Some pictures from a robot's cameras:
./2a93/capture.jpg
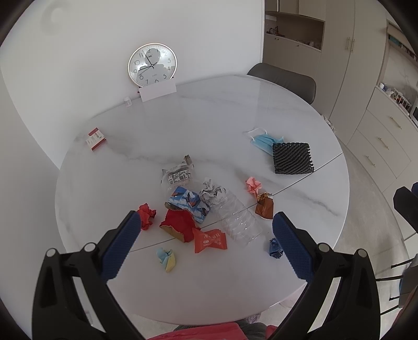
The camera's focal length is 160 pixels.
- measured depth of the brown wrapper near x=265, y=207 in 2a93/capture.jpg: 14.1 inches.
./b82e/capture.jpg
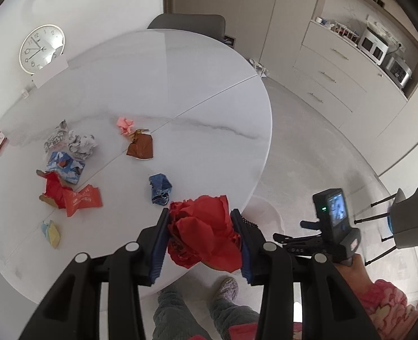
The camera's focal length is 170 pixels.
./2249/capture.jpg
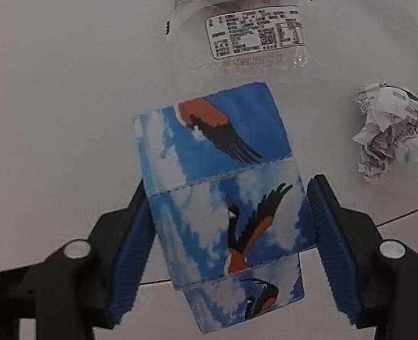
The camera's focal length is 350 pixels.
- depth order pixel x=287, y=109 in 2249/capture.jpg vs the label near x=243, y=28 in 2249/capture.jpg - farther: Pixel x=287, y=109 in 2249/capture.jpg.
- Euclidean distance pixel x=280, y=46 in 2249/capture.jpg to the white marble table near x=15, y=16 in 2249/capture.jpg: 7.6 inches.
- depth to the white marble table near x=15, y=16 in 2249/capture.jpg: 8.3 inches.
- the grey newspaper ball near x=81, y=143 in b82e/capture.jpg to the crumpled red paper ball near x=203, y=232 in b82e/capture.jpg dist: 11.8 inches.
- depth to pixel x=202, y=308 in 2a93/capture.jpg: 9.5 inches.
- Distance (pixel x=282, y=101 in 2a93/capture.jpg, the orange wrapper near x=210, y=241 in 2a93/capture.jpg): 28.2 inches.
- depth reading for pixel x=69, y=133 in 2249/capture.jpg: 8.1 inches.
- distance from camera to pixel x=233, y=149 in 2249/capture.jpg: 4.3 inches.
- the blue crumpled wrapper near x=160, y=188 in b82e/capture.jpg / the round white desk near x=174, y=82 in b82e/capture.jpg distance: 12.8 inches.
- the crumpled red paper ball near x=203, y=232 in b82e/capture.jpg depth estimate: 3.8 inches.
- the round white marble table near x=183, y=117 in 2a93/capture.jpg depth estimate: 24.3 inches.
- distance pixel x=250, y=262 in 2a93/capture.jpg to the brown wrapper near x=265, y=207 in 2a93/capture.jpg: 5.3 inches.
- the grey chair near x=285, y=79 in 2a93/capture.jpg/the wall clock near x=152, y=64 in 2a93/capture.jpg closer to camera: The wall clock.
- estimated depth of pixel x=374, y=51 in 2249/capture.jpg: 9.0 inches.
